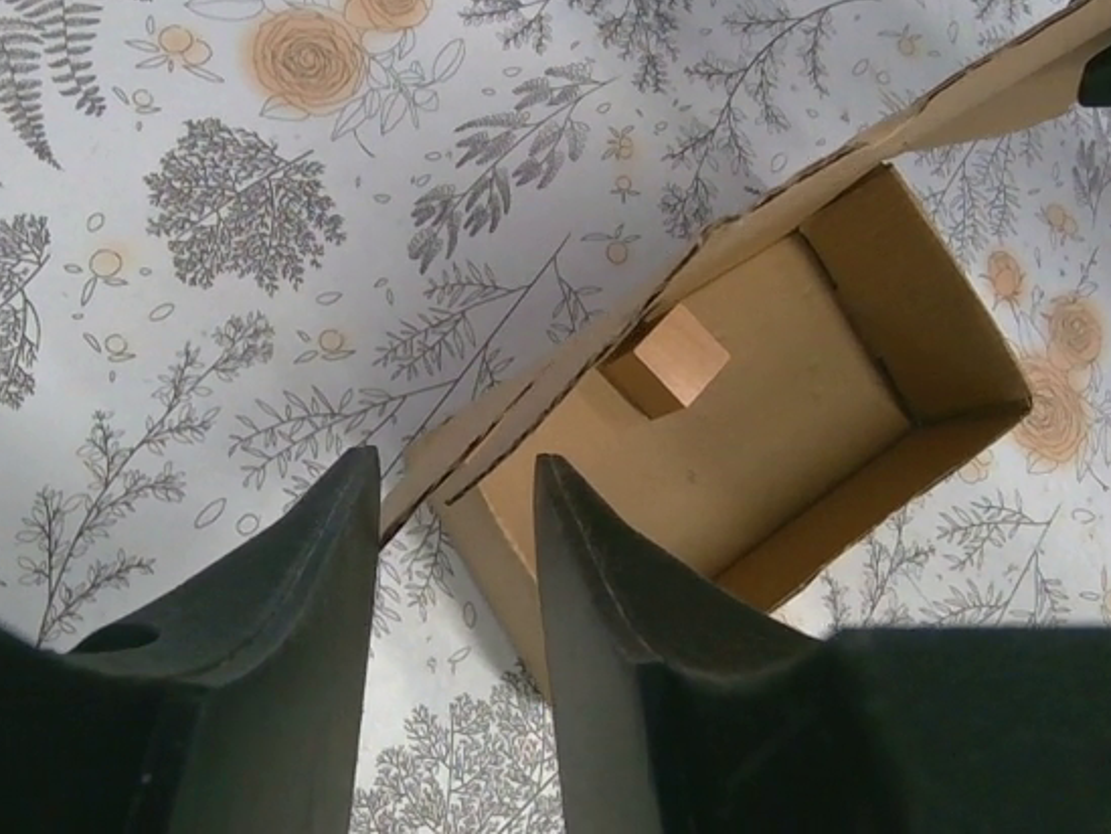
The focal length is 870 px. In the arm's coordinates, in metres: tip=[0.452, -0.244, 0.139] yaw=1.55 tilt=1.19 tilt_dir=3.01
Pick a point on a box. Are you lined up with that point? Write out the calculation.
Box: at (1045, 59)
Spot straight below the gripper: (361, 540)
Error right in the picture: about 0.153 m
Error up in the picture: about 0.111 m
Picture right, in the arm's axes = (cos(yaw), sin(yaw)) = (cos(1.55), sin(1.55)) = (0.021, 1.000)
Picture up, in the arm's axes = (-sin(yaw), cos(yaw)) = (-1.000, 0.021)
Move = error right * picture right + error up * picture up = 0.153 * (0.021, 1.000) + 0.111 * (-1.000, 0.021) = (-0.108, 0.155) m
Target = tip + move = (0.452, -0.244) + (-0.108, 0.155) = (0.344, -0.089) m
Length of the move = sqrt((-0.108)^2 + 0.155^2) = 0.189 m
Lined up (within 0.02 m)? 0.189 >= 0.02, so no
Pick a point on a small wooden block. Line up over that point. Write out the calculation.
Small wooden block: at (674, 357)
Spot straight below the gripper: (361, 540)
Error right in the picture: about 0.094 m
Error up in the picture: about 0.058 m
Picture right, in the arm's axes = (cos(yaw), sin(yaw)) = (cos(1.55), sin(1.55)) = (0.021, 1.000)
Picture up, in the arm's axes = (-sin(yaw), cos(yaw)) = (-1.000, 0.021)
Move = error right * picture right + error up * picture up = 0.094 * (0.021, 1.000) + 0.058 * (-1.000, 0.021) = (-0.056, 0.095) m
Target = tip + move = (0.452, -0.244) + (-0.056, 0.095) = (0.396, -0.149) m
Length of the move = sqrt((-0.056)^2 + 0.095^2) = 0.110 m
Lined up before moving (within 0.02 m)? 0.110 >= 0.02, so no
